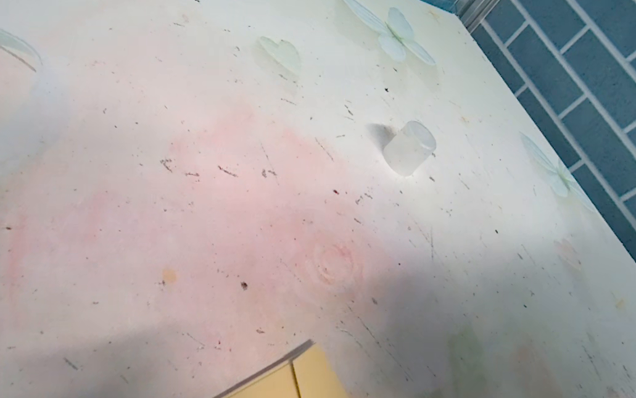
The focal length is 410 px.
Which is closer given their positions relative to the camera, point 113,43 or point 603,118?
point 113,43

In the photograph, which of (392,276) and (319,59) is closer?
(392,276)

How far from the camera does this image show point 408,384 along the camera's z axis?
194mm

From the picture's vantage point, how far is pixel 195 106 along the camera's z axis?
22.5 cm

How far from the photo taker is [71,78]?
0.19 m

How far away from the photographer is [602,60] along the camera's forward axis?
583 mm

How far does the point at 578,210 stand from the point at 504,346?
28.2 cm

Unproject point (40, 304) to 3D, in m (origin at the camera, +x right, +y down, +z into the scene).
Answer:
(-0.091, 0.032, 0.122)

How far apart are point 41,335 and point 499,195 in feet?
1.19

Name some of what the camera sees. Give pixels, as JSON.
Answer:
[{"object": "clear glue cap", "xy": [409, 147]}]

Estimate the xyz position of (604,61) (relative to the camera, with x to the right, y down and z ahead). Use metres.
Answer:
(0.339, -0.144, 0.582)

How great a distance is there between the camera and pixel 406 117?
0.37 metres

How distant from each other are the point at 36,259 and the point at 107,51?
0.12 metres

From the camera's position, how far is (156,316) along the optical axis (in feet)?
0.47

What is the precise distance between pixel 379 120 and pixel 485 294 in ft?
0.46

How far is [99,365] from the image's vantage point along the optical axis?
121 millimetres

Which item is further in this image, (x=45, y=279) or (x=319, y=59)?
(x=319, y=59)

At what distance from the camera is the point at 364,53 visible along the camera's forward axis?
39.1cm
